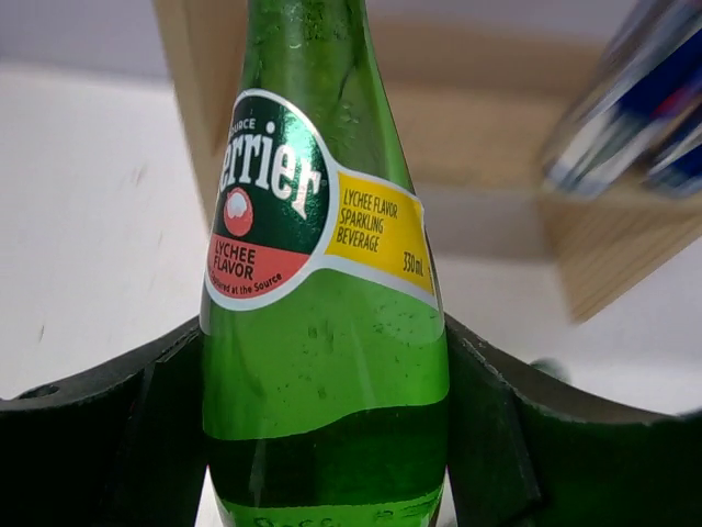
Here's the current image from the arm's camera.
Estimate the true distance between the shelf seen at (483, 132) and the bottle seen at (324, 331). About 256 mm, straight-line.
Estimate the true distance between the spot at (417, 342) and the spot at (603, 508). About 49 mm, straight-line.
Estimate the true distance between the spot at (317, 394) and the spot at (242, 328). About 22 mm, straight-line.
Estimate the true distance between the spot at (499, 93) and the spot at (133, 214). About 395 mm, straight-line.
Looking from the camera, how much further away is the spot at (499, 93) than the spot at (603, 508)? 273 mm more distance.
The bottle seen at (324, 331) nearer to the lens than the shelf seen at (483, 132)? Yep
